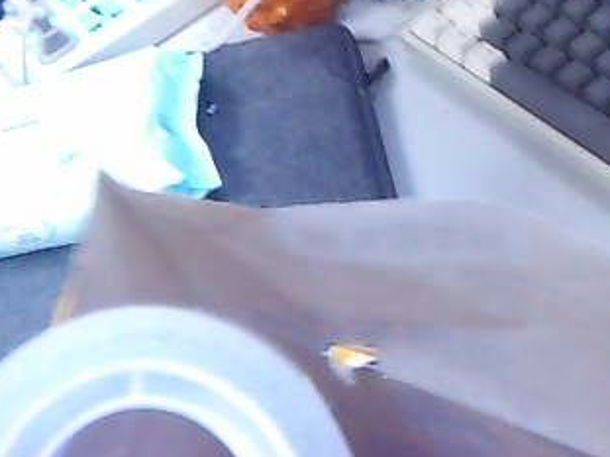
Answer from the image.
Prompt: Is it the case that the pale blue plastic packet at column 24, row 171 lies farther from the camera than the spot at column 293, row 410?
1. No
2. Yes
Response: 2

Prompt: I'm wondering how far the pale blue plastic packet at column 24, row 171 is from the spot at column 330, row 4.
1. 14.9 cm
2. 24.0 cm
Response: 2

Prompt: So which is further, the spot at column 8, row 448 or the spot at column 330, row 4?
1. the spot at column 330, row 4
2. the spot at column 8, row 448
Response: 1

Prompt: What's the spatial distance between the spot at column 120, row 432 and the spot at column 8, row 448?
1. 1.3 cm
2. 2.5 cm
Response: 1

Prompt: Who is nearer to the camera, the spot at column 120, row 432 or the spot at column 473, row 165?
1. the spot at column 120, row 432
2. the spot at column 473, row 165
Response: 1

